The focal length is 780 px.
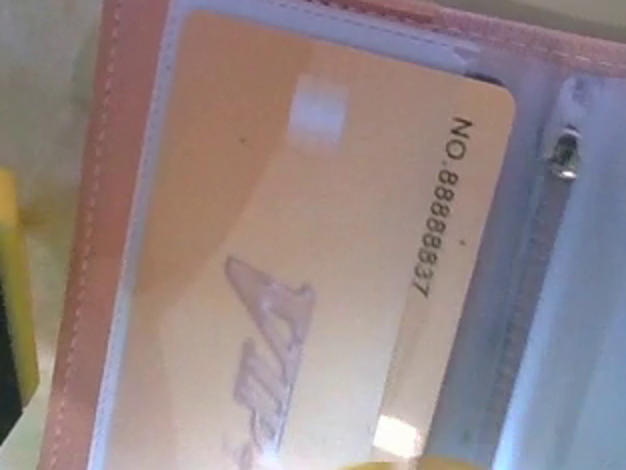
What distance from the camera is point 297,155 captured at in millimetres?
117

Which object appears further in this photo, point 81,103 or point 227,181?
point 81,103

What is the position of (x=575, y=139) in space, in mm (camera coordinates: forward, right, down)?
(103, 36, -13)

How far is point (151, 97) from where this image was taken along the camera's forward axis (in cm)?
13.4

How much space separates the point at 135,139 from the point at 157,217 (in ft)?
0.05

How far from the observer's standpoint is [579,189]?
0.336ft

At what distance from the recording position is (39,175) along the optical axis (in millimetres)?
153

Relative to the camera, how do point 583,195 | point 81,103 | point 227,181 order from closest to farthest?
point 583,195 → point 227,181 → point 81,103

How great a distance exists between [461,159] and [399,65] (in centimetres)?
1.6

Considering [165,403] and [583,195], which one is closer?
[583,195]

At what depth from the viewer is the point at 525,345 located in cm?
10.8

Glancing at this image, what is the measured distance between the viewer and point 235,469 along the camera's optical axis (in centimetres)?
13.0

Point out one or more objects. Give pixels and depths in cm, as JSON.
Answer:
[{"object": "reddish-brown card holder", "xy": [113, 209], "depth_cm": 14.1}, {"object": "orange credit card", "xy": [315, 291], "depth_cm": 11.8}]

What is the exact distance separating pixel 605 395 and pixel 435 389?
24 mm

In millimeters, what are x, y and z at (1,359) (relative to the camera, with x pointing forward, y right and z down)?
(125, -48, 19)

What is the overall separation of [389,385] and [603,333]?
0.03 metres

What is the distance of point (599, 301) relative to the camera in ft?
0.34

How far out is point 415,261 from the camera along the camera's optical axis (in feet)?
0.36
